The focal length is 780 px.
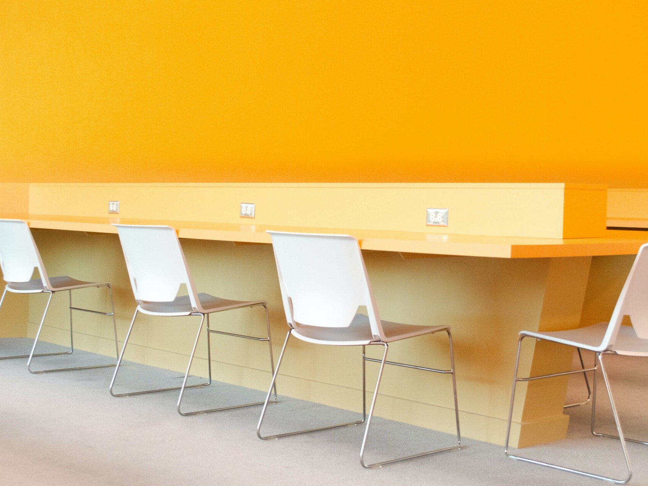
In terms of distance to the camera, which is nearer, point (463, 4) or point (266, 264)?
point (266, 264)

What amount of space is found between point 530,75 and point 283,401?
12.2ft

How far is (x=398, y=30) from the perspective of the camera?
18.9 feet

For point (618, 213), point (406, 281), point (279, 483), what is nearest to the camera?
point (279, 483)

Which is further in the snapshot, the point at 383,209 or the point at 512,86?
the point at 512,86

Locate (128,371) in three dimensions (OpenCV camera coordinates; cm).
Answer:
(-94, 61, 373)

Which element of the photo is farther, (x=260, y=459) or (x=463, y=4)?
(x=463, y=4)

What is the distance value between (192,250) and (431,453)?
5.64 feet

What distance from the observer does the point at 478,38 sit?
5.81 metres

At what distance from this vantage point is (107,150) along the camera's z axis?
18.4 feet

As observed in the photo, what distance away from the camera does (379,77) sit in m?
5.73

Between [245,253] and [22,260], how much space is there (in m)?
1.02

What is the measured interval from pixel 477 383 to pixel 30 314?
2.98 meters

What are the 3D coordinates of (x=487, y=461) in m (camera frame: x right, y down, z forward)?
(0.50, 0.67, 2.42)

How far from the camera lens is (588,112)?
236 inches

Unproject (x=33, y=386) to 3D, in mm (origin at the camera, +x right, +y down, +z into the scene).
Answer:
(-1234, 612, 3297)

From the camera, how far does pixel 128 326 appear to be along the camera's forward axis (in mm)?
4036

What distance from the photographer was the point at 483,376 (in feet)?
8.72

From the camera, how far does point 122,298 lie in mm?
4060

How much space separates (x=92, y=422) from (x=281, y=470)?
0.85 meters

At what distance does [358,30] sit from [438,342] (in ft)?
11.4

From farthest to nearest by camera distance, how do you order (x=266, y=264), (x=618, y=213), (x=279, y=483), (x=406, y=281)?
(x=618, y=213) → (x=266, y=264) → (x=406, y=281) → (x=279, y=483)

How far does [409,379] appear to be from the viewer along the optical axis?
9.38 feet
